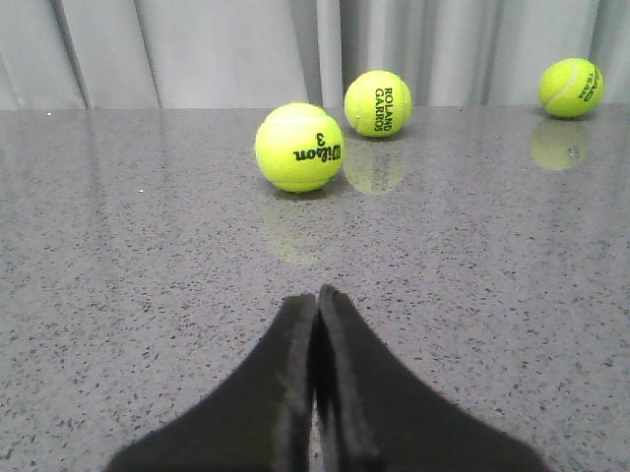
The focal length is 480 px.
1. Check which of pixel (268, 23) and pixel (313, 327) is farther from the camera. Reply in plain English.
Pixel (268, 23) is further.
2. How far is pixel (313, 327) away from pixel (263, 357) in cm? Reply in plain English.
Straight line: 1.9 cm.
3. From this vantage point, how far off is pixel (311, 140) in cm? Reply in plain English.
It's roughly 34.3 cm from the lens.
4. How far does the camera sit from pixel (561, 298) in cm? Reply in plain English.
Approximately 25.0 cm.
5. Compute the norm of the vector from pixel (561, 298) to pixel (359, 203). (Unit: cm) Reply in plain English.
It comes to 15.4 cm.
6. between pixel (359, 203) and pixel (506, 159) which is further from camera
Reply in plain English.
Farther: pixel (506, 159)
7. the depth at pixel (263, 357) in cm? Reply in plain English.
Around 8.7 cm.
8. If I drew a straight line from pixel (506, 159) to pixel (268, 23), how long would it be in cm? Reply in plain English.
It's about 33.1 cm.
